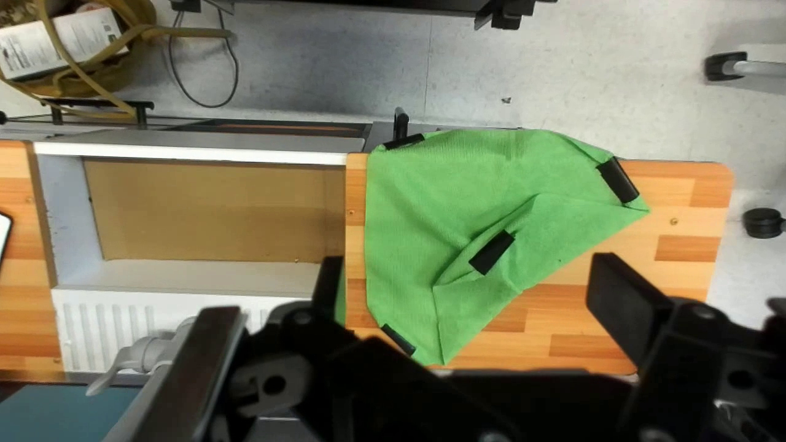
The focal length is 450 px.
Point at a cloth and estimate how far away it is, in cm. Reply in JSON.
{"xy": [455, 209], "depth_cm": 47.8}
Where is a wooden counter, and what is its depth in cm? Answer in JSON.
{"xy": [688, 209], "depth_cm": 48.0}
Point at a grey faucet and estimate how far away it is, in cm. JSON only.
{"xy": [150, 352], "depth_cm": 52.6}
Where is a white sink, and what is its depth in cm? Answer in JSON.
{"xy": [202, 154], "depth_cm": 50.7}
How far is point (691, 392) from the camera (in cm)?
8.1
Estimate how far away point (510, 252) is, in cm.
47.7
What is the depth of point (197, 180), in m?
0.572
